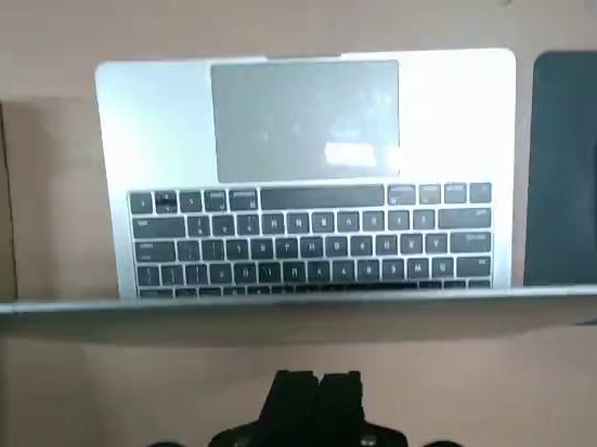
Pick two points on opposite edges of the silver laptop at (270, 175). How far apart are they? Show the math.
True span ≈ 30.7 cm
Endpoints: (107, 180), (513, 168)
Span in pixels = √((513 - 107)² + (180 - 168)²) = 406 px
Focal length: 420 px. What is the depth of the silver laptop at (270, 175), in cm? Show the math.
Depth = focal length · true span / span in pixels = 420 · 30.7 / 406 = 31.8 cm
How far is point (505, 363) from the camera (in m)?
0.338
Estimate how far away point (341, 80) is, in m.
0.305
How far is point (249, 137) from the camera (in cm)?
31.1
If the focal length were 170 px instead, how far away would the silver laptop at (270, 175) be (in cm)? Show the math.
Depth = focal length · true span / span in pixels = 170 · 30.7 / 406 = 12.9 cm
